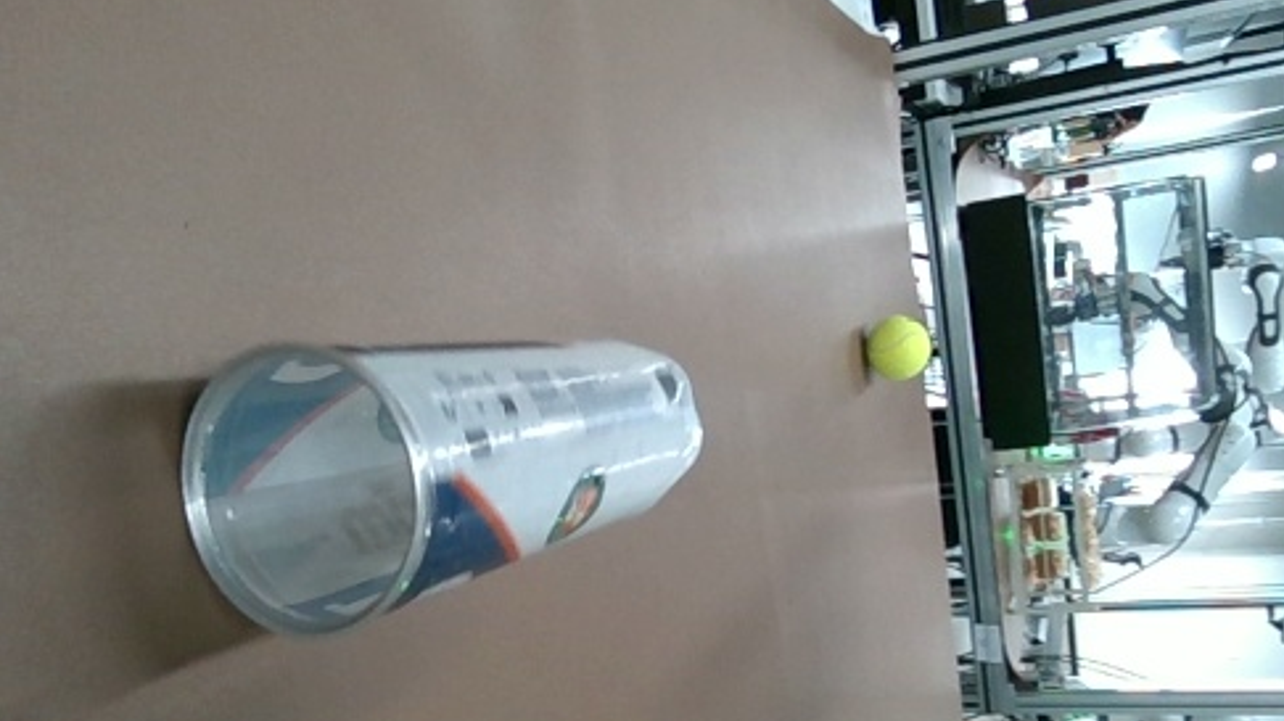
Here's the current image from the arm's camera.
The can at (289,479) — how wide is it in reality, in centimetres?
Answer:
About 6.6 centimetres
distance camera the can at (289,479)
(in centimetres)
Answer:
About 29.5 centimetres
